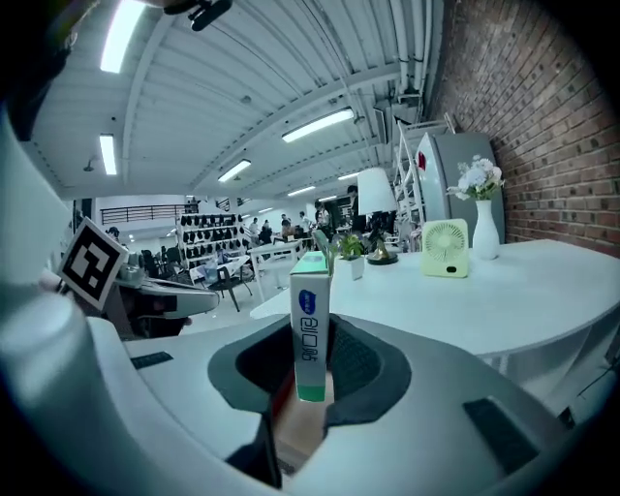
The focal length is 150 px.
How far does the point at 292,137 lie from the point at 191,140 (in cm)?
183.3

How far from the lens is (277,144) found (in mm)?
2724

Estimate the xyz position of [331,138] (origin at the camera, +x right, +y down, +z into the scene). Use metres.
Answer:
(0.413, -2.256, 2.728)

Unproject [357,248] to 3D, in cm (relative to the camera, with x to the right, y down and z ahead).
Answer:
(14.2, 1.4, 44.7)

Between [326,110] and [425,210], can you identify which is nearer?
[425,210]

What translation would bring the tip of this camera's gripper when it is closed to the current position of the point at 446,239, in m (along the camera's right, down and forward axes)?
(0.385, -0.065, 0.226)

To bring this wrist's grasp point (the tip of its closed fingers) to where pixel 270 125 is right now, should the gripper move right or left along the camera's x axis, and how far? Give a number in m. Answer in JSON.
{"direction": "left", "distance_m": 0.639}

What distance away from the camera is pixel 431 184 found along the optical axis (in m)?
0.945

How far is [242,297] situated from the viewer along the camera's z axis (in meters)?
2.152

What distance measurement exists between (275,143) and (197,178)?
7.980 ft

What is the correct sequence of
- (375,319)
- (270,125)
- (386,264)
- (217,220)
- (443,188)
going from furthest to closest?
(217,220), (270,125), (443,188), (386,264), (375,319)

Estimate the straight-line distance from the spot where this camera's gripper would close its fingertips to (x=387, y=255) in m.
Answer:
0.538

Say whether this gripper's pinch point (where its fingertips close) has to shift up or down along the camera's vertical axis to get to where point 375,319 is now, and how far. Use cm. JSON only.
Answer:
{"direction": "down", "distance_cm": 8.1}

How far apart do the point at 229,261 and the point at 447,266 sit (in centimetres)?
213.5

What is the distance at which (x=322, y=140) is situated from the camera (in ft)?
9.256

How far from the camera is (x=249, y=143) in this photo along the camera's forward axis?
7.313 ft

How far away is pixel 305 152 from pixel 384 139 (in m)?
1.815

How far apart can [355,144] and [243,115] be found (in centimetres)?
240.1

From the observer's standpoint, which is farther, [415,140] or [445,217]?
[415,140]

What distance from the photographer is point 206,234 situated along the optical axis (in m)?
3.568

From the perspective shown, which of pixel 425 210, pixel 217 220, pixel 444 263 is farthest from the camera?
pixel 217 220

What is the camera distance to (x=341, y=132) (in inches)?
99.96

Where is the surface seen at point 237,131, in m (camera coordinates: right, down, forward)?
(-1.293, -1.957, 2.026)

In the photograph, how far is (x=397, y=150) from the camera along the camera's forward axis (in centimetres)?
200.9

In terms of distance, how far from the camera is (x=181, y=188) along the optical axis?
324.4 centimetres

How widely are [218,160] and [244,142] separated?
93.0 centimetres

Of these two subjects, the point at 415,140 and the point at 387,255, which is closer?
the point at 387,255
